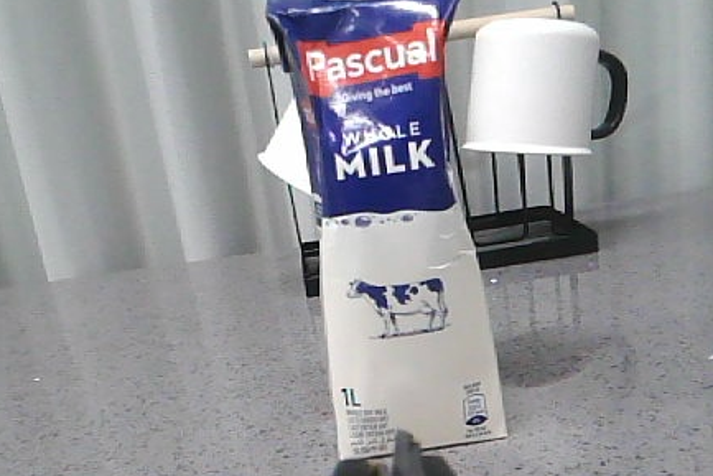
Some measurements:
What distance separates the cup at <535, 63> from the camera (centimeters)? Number only.
=> 54.1
Is the width of the cup at <535, 63> above 4cm? Write 1 for yes and 0 for no.
=> 1
